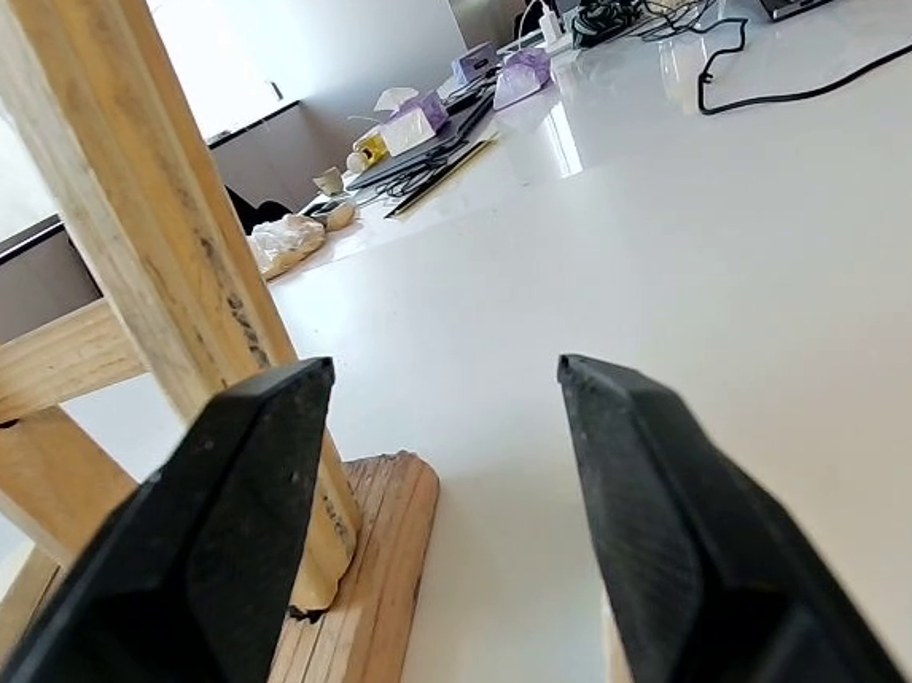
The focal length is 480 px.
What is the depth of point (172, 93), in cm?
11.8
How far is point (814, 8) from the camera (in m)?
0.511
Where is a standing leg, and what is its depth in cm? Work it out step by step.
Pixel: (140, 233)
Opposite edges: (49, 187), (194, 125)
Size in the image = √((194 - 49)² + (187 - 125)²) = 158 px
True size ≈ 3.5 cm
Depth = focal length · true size / size in the image = 480 · 3.5 / 158 = 10.6 cm
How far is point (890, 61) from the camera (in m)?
0.340
